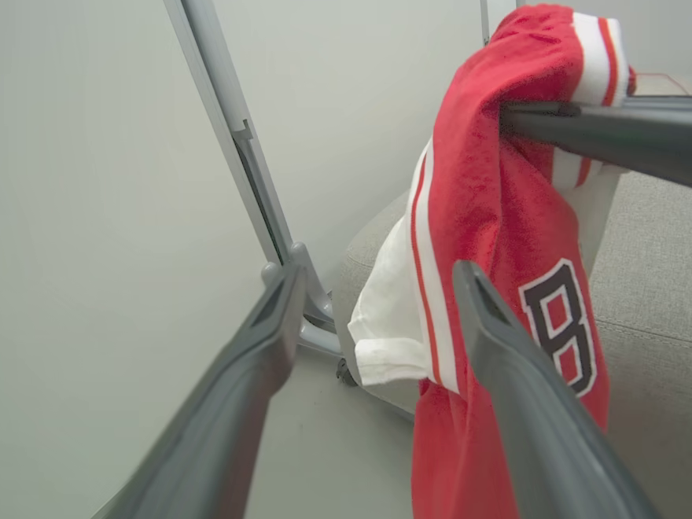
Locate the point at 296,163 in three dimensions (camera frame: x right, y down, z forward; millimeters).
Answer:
(-96, -192, 778)

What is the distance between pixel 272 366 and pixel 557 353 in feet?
0.37

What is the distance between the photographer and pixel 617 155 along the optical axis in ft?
0.36

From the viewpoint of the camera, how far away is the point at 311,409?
748 mm

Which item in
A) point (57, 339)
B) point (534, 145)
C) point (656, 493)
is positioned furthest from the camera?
point (57, 339)

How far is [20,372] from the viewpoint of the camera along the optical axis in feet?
1.66

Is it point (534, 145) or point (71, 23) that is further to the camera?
point (71, 23)

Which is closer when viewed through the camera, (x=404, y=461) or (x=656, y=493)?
(x=656, y=493)

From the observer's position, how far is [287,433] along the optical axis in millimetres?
717

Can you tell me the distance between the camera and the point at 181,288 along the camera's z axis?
2.122 ft

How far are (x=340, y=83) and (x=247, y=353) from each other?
2.779 ft

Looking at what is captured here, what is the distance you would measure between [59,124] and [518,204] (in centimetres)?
56.6

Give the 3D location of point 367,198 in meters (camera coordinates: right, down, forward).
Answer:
(0.056, -0.154, 0.962)

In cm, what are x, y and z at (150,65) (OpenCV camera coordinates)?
(-27.3, -27.3, 55.4)

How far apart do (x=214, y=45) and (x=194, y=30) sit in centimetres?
3.3

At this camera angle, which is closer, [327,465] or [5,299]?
[5,299]

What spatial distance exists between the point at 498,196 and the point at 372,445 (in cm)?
62.0

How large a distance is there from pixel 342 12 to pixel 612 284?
2.511 feet

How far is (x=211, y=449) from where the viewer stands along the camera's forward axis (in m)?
0.06

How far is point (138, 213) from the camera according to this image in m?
0.58

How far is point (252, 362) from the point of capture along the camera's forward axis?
8.0 centimetres

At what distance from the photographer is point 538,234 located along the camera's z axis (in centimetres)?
13.3

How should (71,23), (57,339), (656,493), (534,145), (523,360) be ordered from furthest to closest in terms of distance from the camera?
(57,339) → (71,23) → (656,493) → (534,145) → (523,360)
